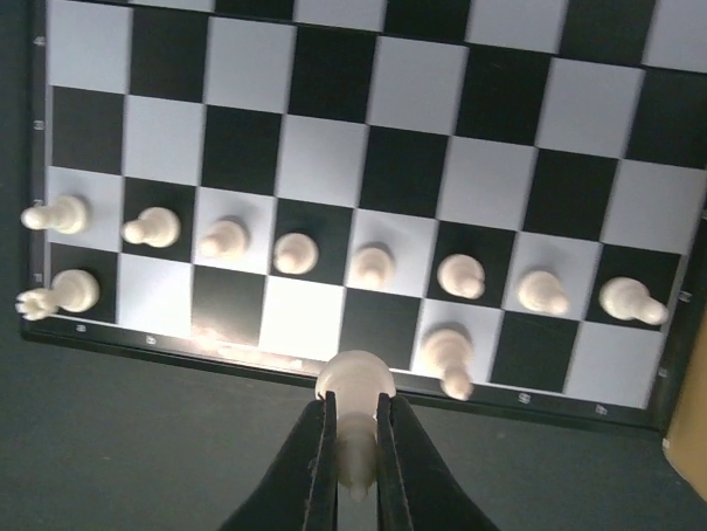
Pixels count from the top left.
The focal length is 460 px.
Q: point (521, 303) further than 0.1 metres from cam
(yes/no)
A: Yes
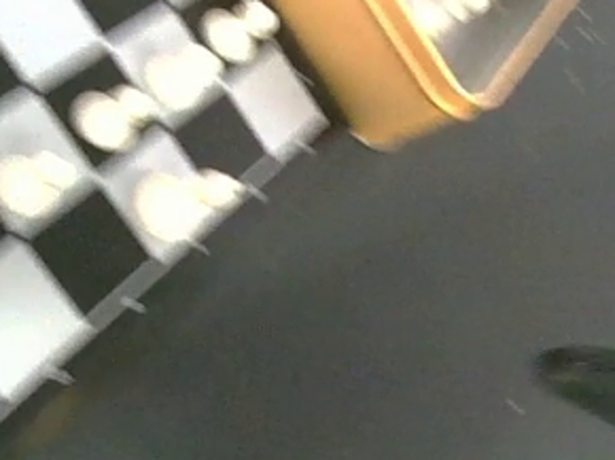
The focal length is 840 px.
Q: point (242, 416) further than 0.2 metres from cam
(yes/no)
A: Yes
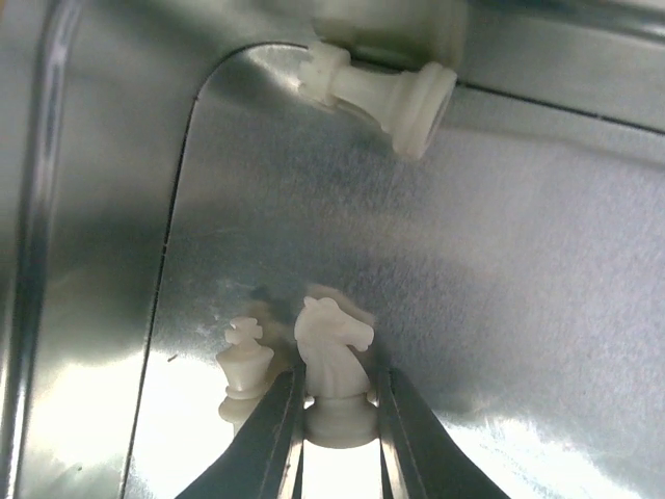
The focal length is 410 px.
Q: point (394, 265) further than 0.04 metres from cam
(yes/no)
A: Yes
